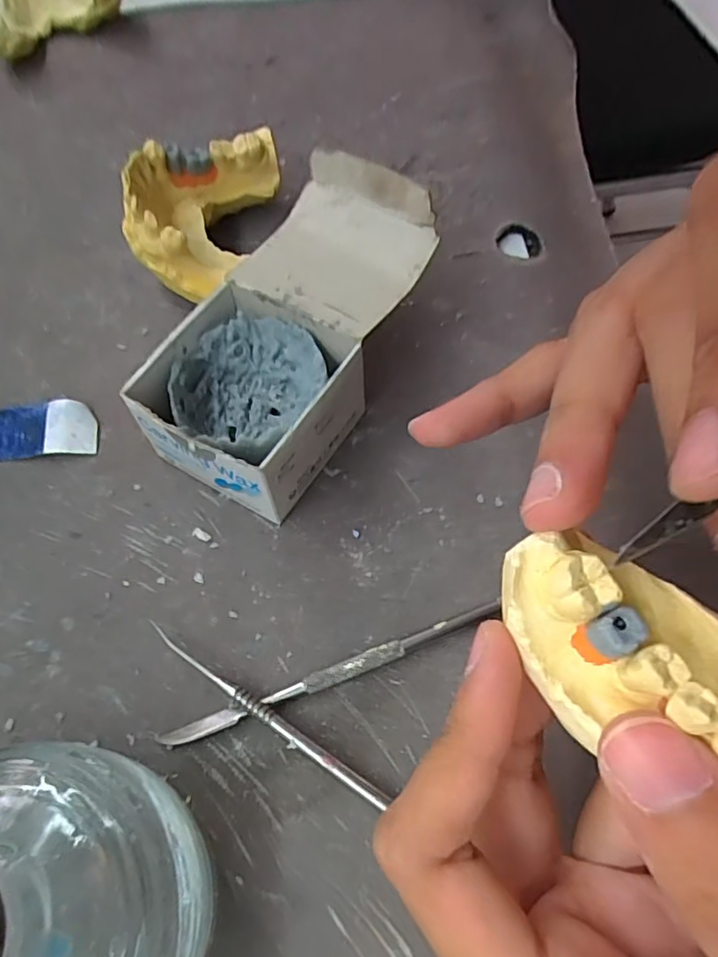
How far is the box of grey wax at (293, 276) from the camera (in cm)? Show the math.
Opposite edges: (411, 179), (187, 475)
Actual size ≈ 12.3 cm
Size in the image = √((411 − 187)² + (475 − 179)²) = 371 px
Focal length ≈ 600 px
Depth = focal length × actual size ÷ size in the image = 600 × 12.3 ÷ 371 = 19.9 cm
